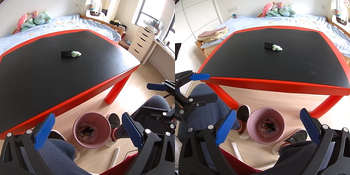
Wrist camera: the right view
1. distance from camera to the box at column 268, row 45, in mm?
Maybe 304 mm.
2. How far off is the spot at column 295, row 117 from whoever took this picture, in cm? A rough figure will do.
Roughly 58 cm.
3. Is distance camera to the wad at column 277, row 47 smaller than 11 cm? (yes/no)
no
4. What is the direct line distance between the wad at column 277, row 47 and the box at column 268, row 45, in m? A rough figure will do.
Around 0.04 m.
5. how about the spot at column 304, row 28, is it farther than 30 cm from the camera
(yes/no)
yes
